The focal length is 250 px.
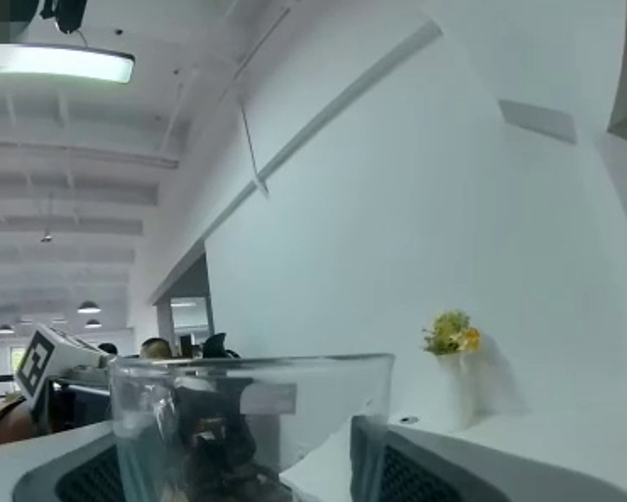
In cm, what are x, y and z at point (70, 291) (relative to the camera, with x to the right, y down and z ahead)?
(-514.7, 71.4, 386.0)

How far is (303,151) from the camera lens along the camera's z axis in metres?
1.436

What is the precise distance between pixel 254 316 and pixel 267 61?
182.5cm

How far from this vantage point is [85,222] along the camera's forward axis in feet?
11.106

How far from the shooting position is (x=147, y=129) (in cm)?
239.7

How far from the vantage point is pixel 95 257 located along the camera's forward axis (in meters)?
4.013

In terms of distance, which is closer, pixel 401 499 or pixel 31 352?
pixel 401 499

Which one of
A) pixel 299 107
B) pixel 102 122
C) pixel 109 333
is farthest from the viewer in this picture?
pixel 109 333

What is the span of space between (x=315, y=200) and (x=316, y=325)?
64.2 centimetres

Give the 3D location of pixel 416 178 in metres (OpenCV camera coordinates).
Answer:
(0.399, -0.281, 0.989)

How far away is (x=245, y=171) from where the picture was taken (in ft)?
5.664

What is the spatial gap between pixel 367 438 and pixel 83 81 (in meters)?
2.973

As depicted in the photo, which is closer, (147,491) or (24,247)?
(147,491)

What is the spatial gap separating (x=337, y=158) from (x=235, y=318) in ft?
4.290

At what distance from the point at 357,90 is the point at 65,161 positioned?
318.9 centimetres

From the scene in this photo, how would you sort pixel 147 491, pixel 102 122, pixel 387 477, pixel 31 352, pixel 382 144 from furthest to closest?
pixel 102 122 > pixel 382 144 > pixel 31 352 > pixel 387 477 > pixel 147 491

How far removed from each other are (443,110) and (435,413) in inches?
42.98

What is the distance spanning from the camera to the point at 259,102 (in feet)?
5.549

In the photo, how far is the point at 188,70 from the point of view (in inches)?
74.61

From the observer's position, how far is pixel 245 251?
1769 millimetres

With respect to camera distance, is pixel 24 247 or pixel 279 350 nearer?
pixel 279 350

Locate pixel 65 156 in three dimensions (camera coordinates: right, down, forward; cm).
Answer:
(-260.2, -117.7, 193.2)

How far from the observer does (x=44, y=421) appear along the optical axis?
102 millimetres
